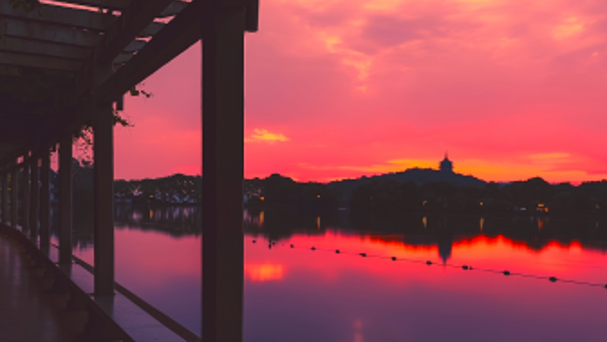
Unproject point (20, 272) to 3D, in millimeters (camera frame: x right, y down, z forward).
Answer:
(-5496, 1956, 10749)

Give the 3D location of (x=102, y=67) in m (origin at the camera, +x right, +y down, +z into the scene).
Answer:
(-2.24, -1.14, 6.11)

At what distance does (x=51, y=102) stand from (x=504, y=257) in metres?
38.0

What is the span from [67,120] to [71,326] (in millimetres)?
3378

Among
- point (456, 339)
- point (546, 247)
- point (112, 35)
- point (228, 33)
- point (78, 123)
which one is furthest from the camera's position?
point (546, 247)

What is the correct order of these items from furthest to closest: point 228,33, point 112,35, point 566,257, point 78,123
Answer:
1. point 566,257
2. point 78,123
3. point 112,35
4. point 228,33

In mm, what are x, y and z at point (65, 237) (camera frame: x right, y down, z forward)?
(-3603, 1006, 8388)

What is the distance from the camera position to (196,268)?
93.4 feet

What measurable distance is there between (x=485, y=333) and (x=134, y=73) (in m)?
16.1

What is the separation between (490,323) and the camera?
1965cm

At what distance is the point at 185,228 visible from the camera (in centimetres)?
6031

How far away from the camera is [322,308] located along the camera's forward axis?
66.5 feet

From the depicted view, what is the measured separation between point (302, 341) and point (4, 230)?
39.2 ft

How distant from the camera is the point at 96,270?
19.4 ft

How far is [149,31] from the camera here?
17.5 ft

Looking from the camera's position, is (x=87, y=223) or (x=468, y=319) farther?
(x=87, y=223)

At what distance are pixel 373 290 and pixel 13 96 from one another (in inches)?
762

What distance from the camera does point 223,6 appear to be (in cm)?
298

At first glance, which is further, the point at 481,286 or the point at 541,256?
the point at 541,256

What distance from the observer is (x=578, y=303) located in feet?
79.4

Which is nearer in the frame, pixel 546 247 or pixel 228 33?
pixel 228 33

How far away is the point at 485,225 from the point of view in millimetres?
80145

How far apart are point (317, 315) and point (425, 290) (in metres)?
7.93
